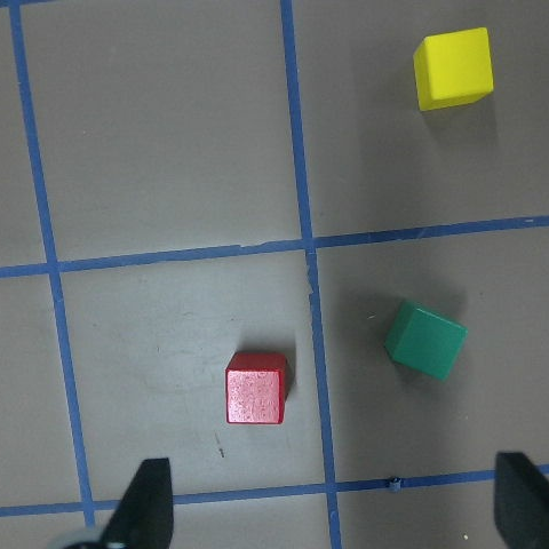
how much further forward from the gripper tips to the small matte red block at (255, 374)
Use cm. 28.4 cm
Along the approach direction, how far is the green cube at (423, 340) past the fingertips (cm)? 28.2 cm
Compute the x-y correction (end-effector frame, no approach) needed to point the gripper at the yellow cube at (453, 71). Use cm. right: 11.6 cm, up: 18.8 cm
The green cube at (423, 340) sits on which side of the fingers, left or right? right
I'd like the distance from the camera to the yellow cube at (453, 71). Use cm. 41.7 cm
What lateral correction lines the TCP up with the small matte red block at (255, 374) (cm)? left: 4.2 cm
